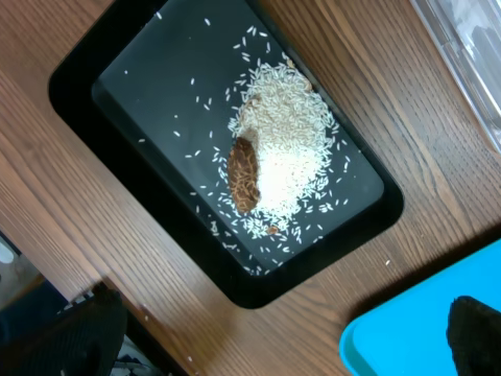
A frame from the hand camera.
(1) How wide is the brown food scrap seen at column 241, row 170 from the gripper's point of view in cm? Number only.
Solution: 2.5
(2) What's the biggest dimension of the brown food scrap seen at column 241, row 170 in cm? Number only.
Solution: 6.7
